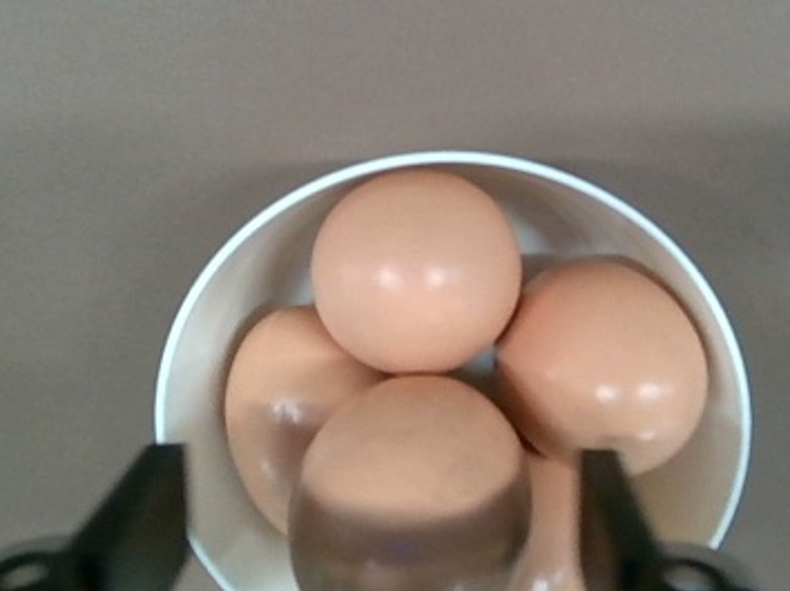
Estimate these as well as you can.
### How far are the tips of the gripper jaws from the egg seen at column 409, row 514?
22 mm

